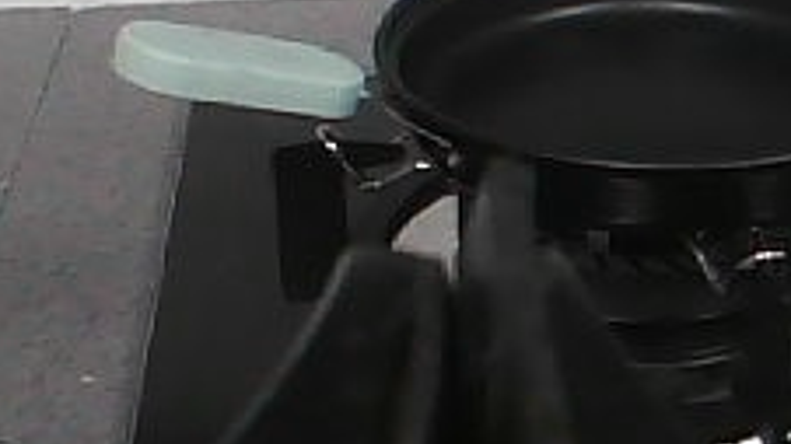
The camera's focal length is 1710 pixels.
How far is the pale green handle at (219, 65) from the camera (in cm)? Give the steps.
Real size ≈ 6.4 cm
Edges: (113, 51), (366, 86)
Size in pixels = √((366 − 113)² + (86 − 51)²) = 255 px
Depth = focal length × real size ÷ size in pixels = 1710 × 6.4 ÷ 255 = 42.9 cm
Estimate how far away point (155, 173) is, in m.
0.621
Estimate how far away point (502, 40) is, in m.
0.550
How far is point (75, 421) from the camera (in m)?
0.481
